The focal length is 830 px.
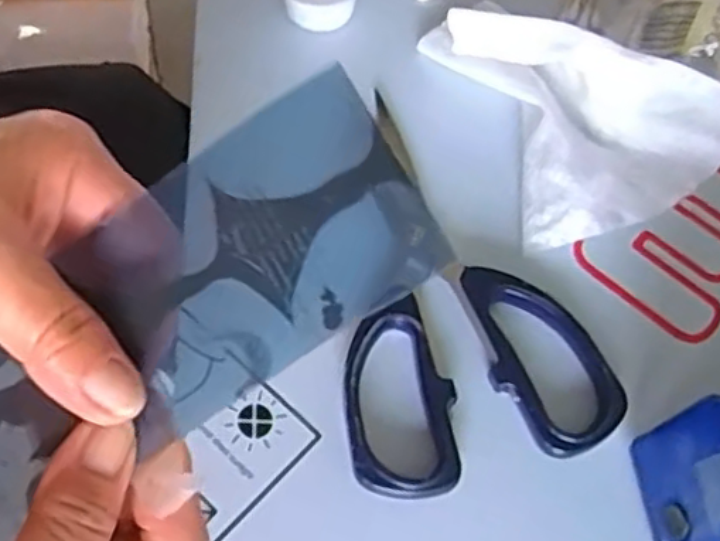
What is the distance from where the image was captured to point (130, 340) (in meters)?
0.222

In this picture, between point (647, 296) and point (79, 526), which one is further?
point (647, 296)

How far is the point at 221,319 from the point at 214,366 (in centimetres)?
1.3

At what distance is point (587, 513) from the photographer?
0.331m

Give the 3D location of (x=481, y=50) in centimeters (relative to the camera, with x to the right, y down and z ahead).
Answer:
(5.9, -10.7, 40.6)

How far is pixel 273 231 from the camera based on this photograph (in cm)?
21.8

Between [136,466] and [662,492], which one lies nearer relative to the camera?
[136,466]

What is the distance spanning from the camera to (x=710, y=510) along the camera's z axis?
11.02 inches

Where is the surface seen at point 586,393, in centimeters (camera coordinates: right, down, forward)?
(9.2, 5.0, 34.7)

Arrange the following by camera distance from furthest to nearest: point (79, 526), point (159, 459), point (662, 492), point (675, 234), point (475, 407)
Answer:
point (675, 234), point (475, 407), point (662, 492), point (159, 459), point (79, 526)

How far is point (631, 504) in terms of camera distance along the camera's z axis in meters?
0.330

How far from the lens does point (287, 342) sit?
21.7 centimetres

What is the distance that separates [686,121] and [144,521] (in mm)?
290

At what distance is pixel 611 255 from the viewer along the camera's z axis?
38.5 centimetres

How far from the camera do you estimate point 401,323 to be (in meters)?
0.352

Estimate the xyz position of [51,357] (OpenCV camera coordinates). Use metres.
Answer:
(-0.077, 0.022, 0.204)

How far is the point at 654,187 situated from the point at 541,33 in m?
0.087

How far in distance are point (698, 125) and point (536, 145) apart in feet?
0.232

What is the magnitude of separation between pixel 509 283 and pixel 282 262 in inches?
6.58

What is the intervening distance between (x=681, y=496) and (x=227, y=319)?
18.0 centimetres

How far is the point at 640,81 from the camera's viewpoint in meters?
0.377

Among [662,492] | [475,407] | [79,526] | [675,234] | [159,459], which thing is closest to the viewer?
[79,526]

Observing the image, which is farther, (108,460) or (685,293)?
(685,293)
